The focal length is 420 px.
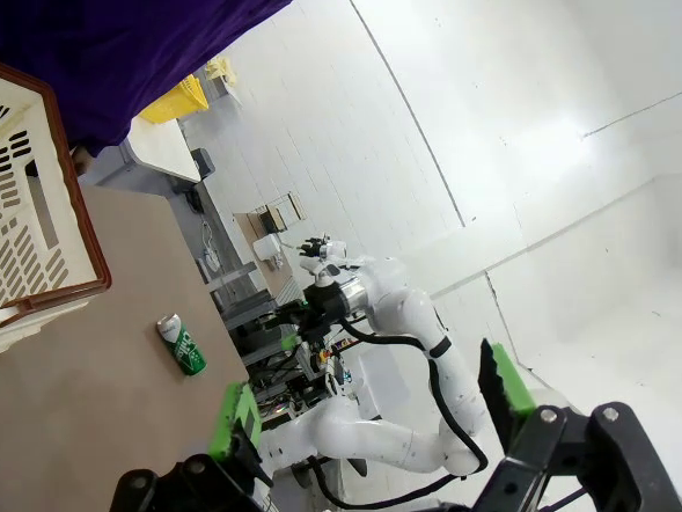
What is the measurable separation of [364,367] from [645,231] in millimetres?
4069

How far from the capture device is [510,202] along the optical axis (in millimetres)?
4391

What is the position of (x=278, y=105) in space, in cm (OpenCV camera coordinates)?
(-68.8, -165.9, 441.6)

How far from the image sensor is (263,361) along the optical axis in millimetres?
3023

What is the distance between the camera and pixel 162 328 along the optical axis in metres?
0.80

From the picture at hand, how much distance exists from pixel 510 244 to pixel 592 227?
112.2 cm

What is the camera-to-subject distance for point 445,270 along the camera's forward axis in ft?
14.74

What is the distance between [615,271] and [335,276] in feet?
16.02

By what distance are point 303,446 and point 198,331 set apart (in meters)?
0.39

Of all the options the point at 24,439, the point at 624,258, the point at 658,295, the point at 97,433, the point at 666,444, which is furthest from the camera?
the point at 624,258

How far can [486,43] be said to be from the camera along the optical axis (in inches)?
165.53

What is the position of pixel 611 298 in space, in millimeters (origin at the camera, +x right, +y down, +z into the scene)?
(3349, 507, 4430)

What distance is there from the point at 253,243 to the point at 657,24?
4533mm

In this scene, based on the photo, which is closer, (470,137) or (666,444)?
(666,444)

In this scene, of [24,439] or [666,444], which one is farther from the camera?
[666,444]

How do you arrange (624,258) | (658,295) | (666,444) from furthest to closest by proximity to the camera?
(624,258)
(658,295)
(666,444)

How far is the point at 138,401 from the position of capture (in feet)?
2.06

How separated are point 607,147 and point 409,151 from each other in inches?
97.53

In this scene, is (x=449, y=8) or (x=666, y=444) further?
(x=449, y=8)

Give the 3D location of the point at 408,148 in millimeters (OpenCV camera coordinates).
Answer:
(726, -1158, 4408)

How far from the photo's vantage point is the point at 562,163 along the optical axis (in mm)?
4316

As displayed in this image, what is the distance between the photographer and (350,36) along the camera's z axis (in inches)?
169.31

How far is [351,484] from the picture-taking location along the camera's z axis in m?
4.15
